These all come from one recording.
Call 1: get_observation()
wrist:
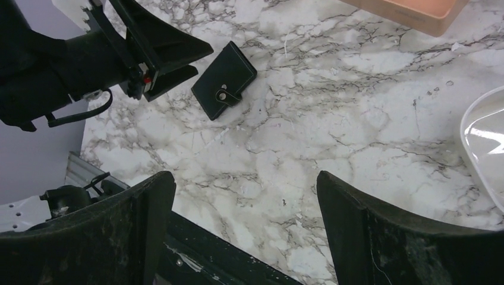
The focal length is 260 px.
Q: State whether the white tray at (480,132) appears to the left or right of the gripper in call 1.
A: Right
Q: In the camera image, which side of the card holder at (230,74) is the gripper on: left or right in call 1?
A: Right
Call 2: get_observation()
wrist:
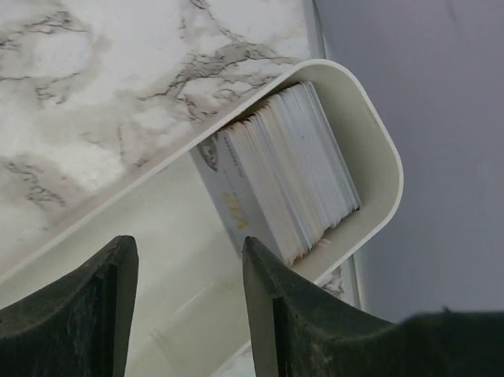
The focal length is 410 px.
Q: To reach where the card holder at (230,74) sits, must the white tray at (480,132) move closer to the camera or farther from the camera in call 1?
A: Farther
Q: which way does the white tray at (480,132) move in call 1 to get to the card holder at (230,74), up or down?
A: Up
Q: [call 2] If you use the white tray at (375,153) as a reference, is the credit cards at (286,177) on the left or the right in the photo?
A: Left
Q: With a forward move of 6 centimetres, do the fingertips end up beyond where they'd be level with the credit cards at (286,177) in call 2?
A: No
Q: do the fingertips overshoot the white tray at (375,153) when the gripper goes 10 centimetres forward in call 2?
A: Yes
